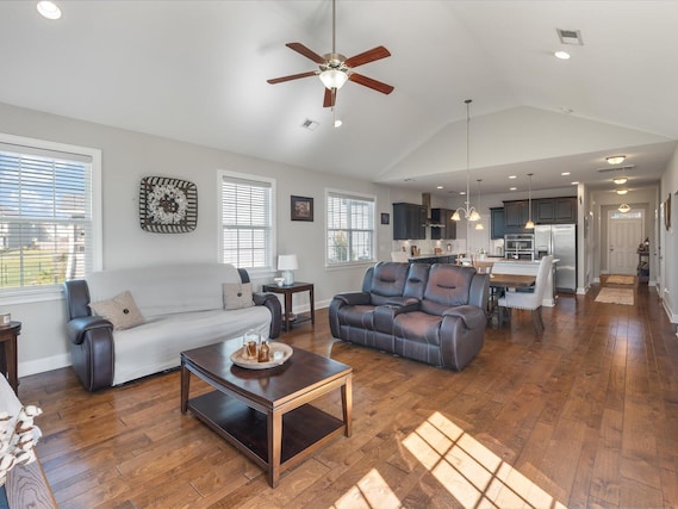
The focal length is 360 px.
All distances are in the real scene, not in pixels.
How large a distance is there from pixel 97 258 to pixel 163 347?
4.73 feet

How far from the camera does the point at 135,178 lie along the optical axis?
4.44 metres

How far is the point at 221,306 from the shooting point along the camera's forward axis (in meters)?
4.66

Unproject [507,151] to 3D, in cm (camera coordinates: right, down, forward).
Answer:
(287, -174, 597)

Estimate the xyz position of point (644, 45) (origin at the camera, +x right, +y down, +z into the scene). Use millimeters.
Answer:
(2383, -1626, 2698)

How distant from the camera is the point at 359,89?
16.3ft

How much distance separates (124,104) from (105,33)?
2.90 feet

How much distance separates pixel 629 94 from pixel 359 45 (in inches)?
118

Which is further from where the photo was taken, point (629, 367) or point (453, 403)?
point (629, 367)

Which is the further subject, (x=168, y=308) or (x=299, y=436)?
(x=168, y=308)

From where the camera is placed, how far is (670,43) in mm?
2572

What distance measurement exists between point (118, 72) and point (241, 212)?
2.43 metres

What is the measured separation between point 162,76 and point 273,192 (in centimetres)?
247

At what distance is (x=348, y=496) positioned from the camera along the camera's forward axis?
185 cm

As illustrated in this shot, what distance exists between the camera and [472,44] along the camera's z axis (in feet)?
13.2

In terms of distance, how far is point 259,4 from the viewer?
3.35m

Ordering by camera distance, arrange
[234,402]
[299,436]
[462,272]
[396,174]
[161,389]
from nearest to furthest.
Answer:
1. [299,436]
2. [234,402]
3. [161,389]
4. [462,272]
5. [396,174]

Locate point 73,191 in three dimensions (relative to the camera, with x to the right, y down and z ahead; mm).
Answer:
(-2907, -692, 4023)

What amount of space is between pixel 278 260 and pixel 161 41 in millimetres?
3246

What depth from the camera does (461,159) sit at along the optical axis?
6577 millimetres

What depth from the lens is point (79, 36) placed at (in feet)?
10.4

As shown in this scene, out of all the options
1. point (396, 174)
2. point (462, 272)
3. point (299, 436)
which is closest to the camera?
point (299, 436)
